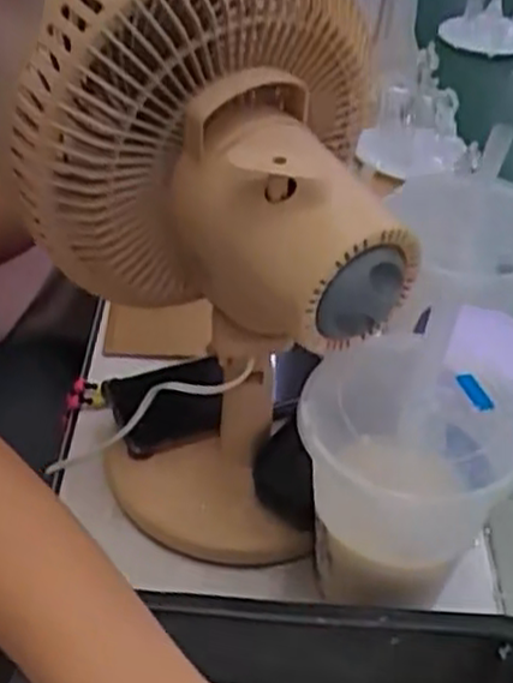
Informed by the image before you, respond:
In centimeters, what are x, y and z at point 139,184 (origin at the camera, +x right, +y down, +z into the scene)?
(-6.2, -8.3, 46.6)

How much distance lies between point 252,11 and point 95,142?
0.100 m

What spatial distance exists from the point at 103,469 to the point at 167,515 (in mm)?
66

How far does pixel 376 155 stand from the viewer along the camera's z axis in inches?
36.95

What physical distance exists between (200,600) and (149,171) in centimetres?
22.4

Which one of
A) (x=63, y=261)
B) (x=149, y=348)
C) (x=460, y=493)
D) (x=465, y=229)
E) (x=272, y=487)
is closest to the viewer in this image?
(x=460, y=493)

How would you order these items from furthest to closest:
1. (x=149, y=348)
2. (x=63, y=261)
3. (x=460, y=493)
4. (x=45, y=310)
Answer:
(x=45, y=310)
(x=149, y=348)
(x=63, y=261)
(x=460, y=493)

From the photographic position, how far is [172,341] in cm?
66.5

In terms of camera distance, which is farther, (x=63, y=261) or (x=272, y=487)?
(x=272, y=487)

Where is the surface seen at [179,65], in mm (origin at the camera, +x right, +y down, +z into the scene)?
(-38, -134, 432)

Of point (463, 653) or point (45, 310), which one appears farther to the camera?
point (45, 310)

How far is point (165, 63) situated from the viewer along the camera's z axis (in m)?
0.427

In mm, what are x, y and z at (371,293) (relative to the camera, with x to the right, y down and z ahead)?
(55, -23, 419)

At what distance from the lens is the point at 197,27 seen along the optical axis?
1.353ft

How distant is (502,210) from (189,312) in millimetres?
222

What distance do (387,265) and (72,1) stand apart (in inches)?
7.66

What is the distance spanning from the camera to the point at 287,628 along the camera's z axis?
0.429 metres

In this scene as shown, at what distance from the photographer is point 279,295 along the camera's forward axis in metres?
0.424

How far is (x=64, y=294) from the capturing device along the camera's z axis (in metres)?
0.823

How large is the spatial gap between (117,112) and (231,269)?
9.6 cm

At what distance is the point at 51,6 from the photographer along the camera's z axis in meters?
0.428

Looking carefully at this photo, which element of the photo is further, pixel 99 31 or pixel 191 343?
pixel 191 343

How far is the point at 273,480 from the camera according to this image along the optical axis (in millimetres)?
545
